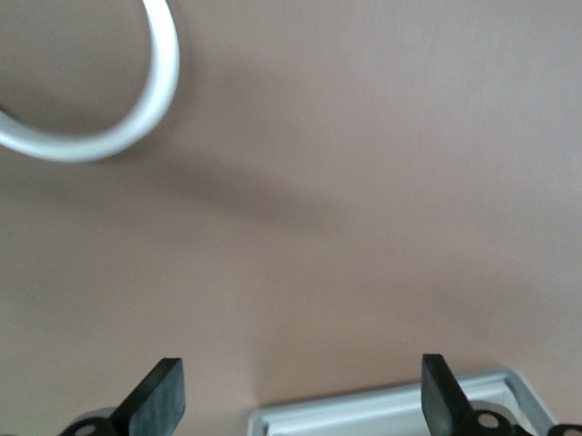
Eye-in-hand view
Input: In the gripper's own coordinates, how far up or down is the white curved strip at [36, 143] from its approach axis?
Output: up by 4.0 in
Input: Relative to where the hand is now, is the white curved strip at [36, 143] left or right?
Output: left
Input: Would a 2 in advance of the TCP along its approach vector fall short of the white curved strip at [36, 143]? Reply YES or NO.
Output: YES
